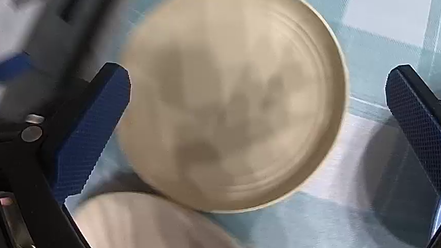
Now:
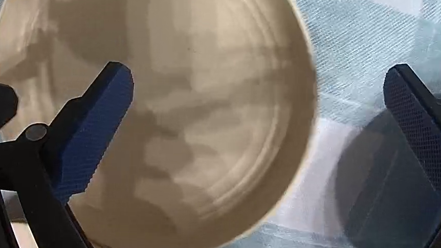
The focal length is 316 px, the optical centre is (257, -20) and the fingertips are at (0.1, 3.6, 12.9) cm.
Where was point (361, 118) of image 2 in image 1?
[382, 117]
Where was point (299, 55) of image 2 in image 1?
[336, 70]
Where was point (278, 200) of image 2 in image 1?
[310, 174]
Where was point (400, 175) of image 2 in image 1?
[414, 164]
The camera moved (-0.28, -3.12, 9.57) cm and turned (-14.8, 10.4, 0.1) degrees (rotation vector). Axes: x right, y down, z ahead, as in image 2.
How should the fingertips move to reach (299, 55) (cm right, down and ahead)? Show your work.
Match in image 1: (336, 70)
Lens distortion: small
With the camera's turn undone = (336, 70) rotated by (14.8, -10.4, -0.1) degrees = (275, -15)
Shift in y = -15 − 55 = -70 px
Pixels from centre = -15 − (-20) = 5 px
Depth = (focal length × move down − pixels from centre × move ahead) / shift = (316 × (-3.12) − 5 × 9.57) / (-70) = (-985.92 − 47.85) / (-70) = -1033.77 / (-70) = 14.8 cm
Right of the camera = (x − centre x) × depth / focal length = (299 − 257) × 14.8 / 316 = 2.0 cm
Down from the camera = (y − centre y) × depth / focal length = (55 − (-20)) × 14.8 / 316 = 3.5 cm
Offset = (right, down, depth) − fingertips = (2.0, 3.5, 14.8) − (0.1, 3.6, 12.9) = (1.9, -0.1, 1.9) cm
Between the fingers? no
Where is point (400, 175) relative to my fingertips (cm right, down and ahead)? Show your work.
Match in image 1: (414, 164)
Lens distortion: large, but it mostly cancels out here
With the camera's turn undone = (414, 164) rotated by (14.8, -10.4, -0.1) degrees = (336, 59)
Shift in y = 59 − 175 = -116 px
Pixels from centre = 59 − (-20) = 79 px
Depth = (focal length × move down − pixels from centre × move ahead) / shift = (316 × (-3.12) − 79 × 9.57) / (-116) = (-985.92 − 756.03) / (-116) = -1741.95 / (-116) = 15.0 cm
Right of the camera ≈ 8.7 cm
Down from the camera ≈ 11.9 cm
Offset = (right, down, depth) − fingertips = (8.7, 11.9, 15.0) − (0.1, 3.6, 12.9) = (8.6, 8.3, 2.1) cm
Between the fingers? no
